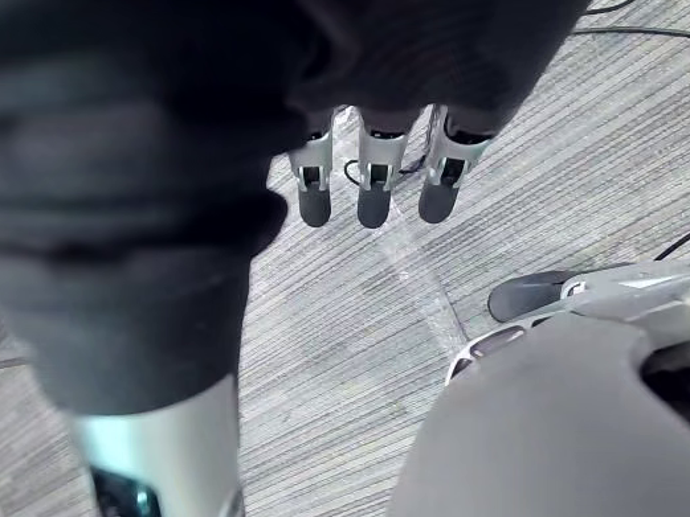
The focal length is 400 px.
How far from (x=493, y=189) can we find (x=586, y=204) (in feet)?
0.377

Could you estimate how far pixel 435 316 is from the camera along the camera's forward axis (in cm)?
61.5

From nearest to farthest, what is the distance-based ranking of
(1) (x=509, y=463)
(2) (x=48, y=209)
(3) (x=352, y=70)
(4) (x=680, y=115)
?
(2) (x=48, y=209) < (3) (x=352, y=70) < (1) (x=509, y=463) < (4) (x=680, y=115)

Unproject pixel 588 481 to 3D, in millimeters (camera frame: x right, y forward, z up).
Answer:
(48, 80, -44)

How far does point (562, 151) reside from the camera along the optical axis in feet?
1.883

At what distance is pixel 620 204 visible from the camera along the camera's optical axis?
55.1 centimetres

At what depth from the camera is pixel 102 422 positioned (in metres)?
0.060

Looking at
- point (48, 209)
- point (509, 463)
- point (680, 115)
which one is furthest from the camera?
point (680, 115)

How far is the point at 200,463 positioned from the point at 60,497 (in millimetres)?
1143

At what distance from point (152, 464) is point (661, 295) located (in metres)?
0.181

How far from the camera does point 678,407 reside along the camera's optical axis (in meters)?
0.104

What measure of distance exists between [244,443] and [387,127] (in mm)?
721

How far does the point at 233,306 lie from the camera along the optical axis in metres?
0.065

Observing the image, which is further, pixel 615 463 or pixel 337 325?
pixel 337 325

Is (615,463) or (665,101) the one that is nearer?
(615,463)

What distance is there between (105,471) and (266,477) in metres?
0.728

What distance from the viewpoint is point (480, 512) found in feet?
0.299

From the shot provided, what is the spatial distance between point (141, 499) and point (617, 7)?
0.721 meters

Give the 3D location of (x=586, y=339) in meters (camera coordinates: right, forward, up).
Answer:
(0.076, 0.133, -0.026)

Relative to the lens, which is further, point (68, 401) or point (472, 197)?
point (472, 197)

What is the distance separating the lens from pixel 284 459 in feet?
2.235

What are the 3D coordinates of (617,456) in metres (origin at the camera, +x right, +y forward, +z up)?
(0.055, 0.083, -0.040)

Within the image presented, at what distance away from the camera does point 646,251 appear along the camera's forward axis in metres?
0.541
